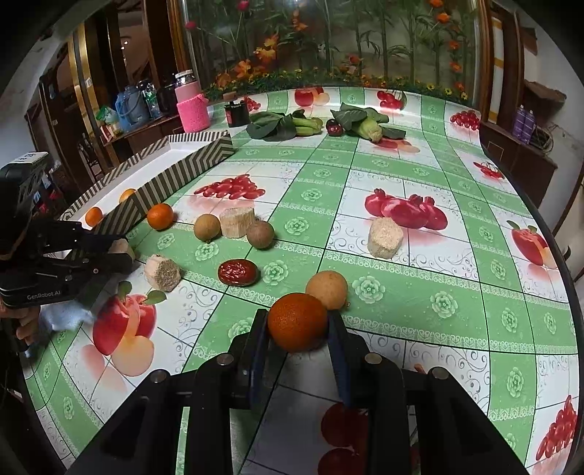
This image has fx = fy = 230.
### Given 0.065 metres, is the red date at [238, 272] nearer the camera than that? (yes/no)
No

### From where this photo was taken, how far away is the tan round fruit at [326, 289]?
Around 0.128 metres

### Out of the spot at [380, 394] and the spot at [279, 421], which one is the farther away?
The spot at [279, 421]

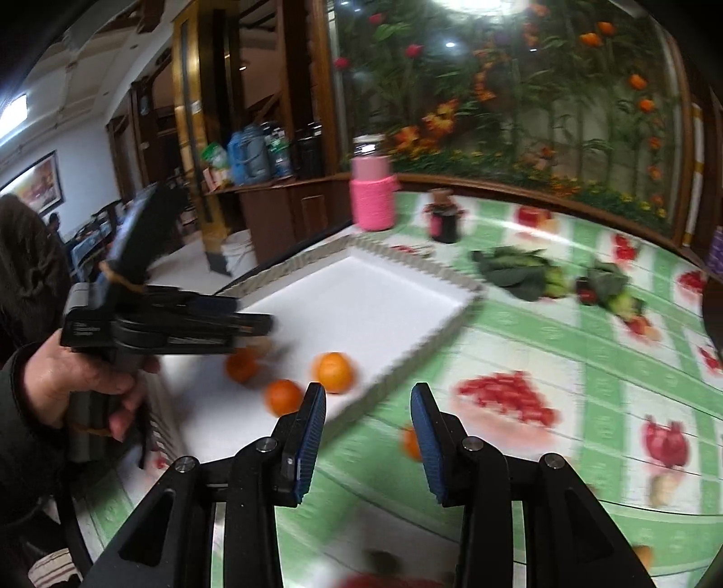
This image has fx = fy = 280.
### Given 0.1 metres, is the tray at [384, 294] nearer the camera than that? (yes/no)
No

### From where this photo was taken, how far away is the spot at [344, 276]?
Around 0.372 metres

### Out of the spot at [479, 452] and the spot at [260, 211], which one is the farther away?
The spot at [260, 211]

